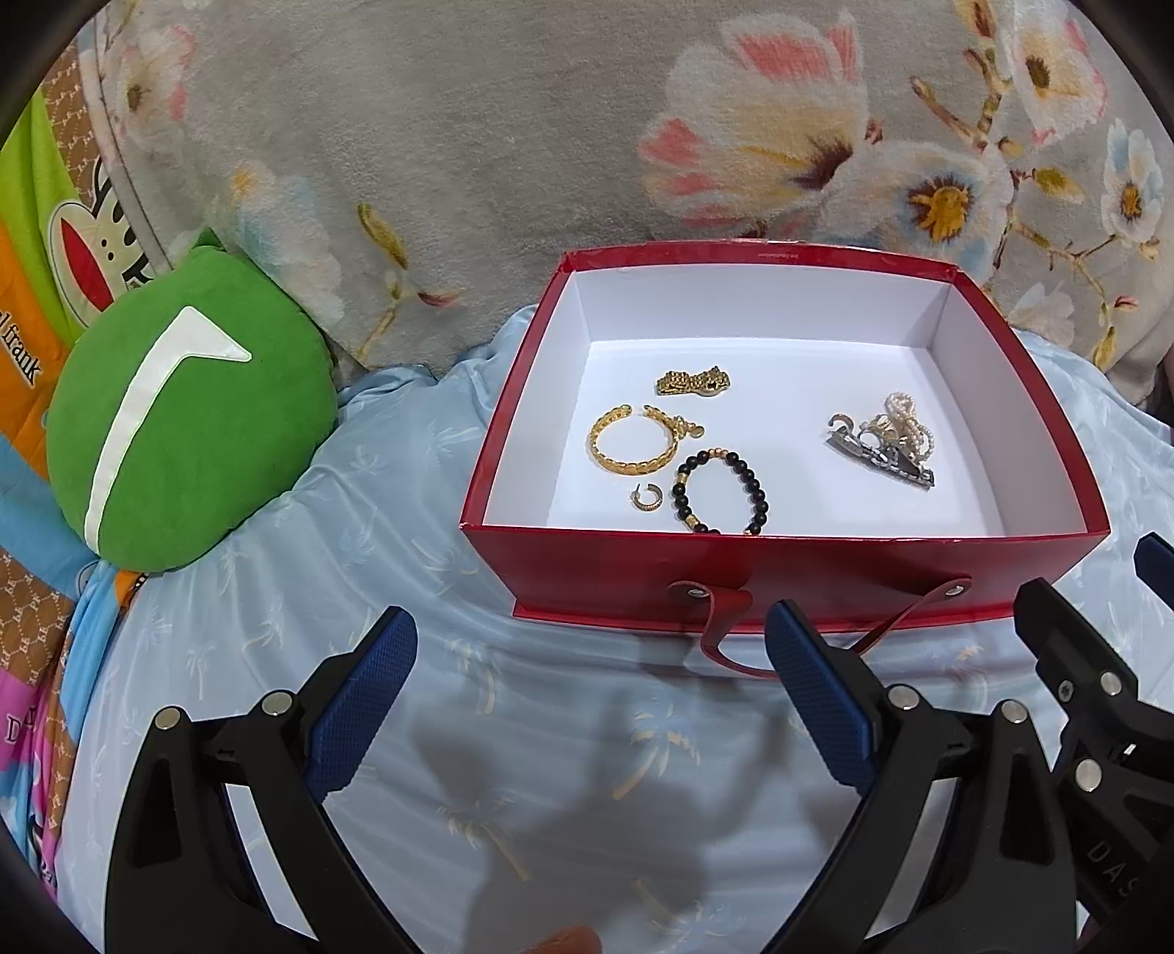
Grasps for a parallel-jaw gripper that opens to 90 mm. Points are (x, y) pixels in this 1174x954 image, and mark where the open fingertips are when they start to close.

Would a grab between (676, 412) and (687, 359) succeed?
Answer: Yes

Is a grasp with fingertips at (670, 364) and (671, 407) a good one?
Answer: Yes

